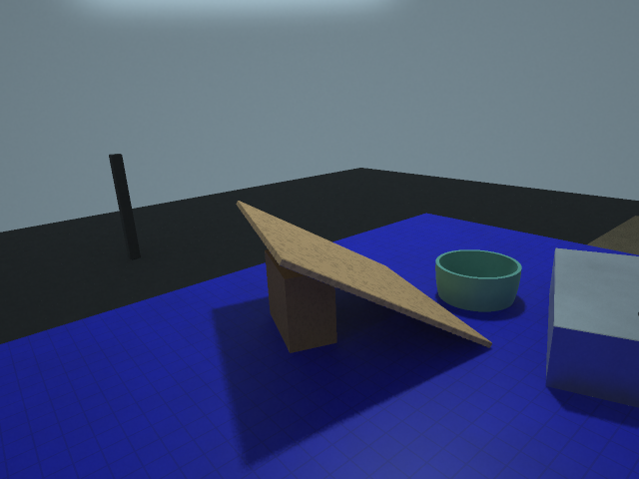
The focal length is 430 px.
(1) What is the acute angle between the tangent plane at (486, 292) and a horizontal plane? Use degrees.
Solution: 85°
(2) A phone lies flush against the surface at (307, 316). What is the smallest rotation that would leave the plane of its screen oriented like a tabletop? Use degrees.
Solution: 90°
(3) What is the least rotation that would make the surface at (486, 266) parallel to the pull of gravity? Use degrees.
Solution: 5°
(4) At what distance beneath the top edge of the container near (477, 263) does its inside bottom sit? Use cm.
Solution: 2.7 cm
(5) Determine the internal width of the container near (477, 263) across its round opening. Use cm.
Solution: 6.7 cm
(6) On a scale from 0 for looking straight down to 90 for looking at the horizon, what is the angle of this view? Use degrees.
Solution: 72°
